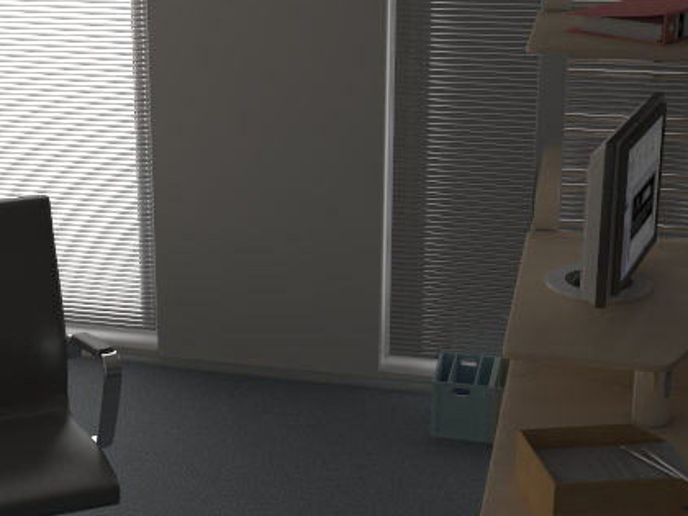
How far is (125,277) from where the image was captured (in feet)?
17.3

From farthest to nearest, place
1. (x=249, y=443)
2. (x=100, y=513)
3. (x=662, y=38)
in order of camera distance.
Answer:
(x=249, y=443) > (x=100, y=513) > (x=662, y=38)

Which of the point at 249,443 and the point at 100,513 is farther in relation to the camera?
the point at 249,443

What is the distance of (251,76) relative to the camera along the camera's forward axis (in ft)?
15.9

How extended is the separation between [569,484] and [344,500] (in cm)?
172

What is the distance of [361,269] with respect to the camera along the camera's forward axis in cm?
499

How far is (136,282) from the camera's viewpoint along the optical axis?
5231 mm

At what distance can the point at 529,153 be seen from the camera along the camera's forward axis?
15.8ft

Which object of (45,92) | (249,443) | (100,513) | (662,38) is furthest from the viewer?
(45,92)

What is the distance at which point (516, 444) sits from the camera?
2918 mm

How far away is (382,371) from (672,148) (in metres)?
1.22

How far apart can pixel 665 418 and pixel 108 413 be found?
4.11 ft

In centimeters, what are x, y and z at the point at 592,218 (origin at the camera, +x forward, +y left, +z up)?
(324, -53, 9)

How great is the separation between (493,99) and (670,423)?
1.80 m

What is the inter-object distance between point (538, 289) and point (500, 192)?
1.40 metres

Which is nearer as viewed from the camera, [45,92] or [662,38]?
[662,38]

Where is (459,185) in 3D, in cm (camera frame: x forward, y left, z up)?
(490, -38, 24)

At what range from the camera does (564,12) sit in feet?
12.2

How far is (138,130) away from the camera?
16.6 feet

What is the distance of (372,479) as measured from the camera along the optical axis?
4.48 metres

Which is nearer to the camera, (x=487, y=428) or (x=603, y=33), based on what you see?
(x=603, y=33)

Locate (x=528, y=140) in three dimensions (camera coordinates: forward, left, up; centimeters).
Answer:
(481, -59, 38)

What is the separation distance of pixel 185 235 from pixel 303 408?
731 millimetres
